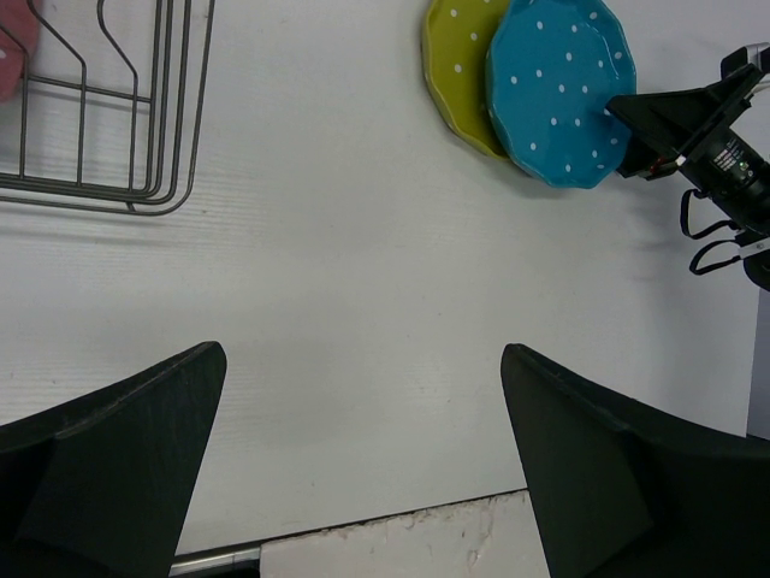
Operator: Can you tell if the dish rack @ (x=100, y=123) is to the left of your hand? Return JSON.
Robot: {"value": true}
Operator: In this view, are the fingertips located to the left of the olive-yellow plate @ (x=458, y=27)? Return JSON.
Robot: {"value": true}
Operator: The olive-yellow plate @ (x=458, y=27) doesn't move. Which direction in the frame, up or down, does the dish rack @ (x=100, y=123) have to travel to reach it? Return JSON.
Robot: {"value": "up"}
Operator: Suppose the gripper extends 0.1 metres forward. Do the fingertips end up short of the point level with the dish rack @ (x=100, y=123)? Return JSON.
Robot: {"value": true}
